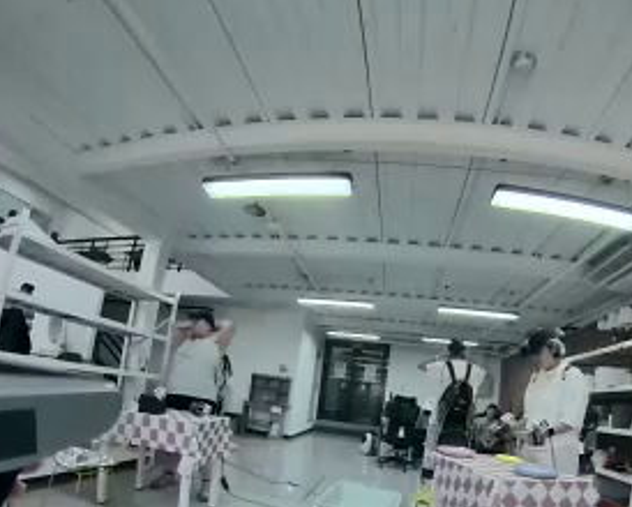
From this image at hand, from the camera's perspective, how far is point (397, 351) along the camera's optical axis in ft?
19.527

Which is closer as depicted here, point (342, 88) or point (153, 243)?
point (342, 88)

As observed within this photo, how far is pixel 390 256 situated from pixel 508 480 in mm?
3095

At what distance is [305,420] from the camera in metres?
6.170

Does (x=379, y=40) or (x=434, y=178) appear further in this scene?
(x=434, y=178)

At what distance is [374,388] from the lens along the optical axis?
5912 millimetres

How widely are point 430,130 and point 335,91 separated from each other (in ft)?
2.115

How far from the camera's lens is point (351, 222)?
3814 mm

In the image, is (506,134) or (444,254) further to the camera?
(444,254)

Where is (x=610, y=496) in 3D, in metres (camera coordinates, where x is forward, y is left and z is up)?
(2.338, -3.162, -2.327)

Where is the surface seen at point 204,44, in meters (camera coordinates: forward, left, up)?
(1.987, 0.643, 1.253)

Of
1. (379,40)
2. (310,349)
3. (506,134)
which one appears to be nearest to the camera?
(379,40)

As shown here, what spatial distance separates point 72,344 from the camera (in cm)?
503.7

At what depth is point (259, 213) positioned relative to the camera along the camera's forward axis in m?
3.038

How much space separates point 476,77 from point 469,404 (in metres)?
2.467

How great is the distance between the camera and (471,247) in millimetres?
3876

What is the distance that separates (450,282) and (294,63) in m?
3.758

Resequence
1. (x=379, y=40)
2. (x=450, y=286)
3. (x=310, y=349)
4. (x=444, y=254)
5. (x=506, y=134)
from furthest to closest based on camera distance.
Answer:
(x=310, y=349), (x=450, y=286), (x=444, y=254), (x=506, y=134), (x=379, y=40)

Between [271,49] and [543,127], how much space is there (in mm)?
1748

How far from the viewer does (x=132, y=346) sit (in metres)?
3.627

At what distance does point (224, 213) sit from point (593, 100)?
3.475 meters

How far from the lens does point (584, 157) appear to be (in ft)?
6.507

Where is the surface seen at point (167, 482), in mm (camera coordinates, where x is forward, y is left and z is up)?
(2592, 1430, -2036)
